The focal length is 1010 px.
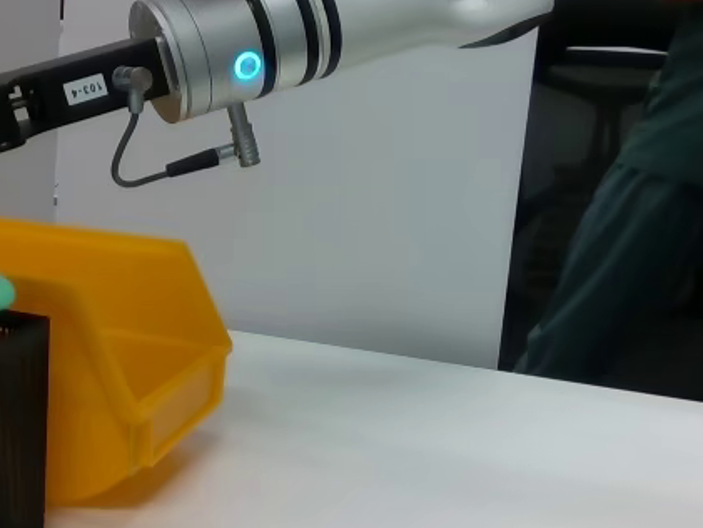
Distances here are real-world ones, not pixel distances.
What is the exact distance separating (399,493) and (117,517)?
156 mm

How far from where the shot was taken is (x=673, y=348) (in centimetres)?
212.9

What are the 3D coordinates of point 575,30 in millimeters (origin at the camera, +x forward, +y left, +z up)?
(2291, -491, 515)

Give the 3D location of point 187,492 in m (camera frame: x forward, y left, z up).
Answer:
(0.546, 0.088, -0.123)

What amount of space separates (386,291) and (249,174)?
15.5cm

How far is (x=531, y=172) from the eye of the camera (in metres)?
2.381

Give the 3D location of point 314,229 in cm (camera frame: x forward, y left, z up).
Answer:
(87.3, 3.1, 2.9)

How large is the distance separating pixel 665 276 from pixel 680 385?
376mm

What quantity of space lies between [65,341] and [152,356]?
12.8 centimetres

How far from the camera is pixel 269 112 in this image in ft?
2.799

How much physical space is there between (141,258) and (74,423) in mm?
137

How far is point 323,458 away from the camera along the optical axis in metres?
0.608

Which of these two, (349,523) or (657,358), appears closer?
(349,523)

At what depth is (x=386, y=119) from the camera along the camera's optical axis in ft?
2.779

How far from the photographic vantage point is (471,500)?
572mm

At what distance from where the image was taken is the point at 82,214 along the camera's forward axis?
0.884 meters

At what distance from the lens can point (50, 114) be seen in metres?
0.413

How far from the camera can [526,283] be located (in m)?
2.420

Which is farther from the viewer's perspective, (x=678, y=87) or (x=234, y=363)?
(x=678, y=87)

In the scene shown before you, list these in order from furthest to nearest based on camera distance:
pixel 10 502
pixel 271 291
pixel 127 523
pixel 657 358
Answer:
1. pixel 657 358
2. pixel 271 291
3. pixel 127 523
4. pixel 10 502

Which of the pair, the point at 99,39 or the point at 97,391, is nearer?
the point at 97,391

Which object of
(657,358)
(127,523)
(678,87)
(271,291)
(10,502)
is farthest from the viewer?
(657,358)
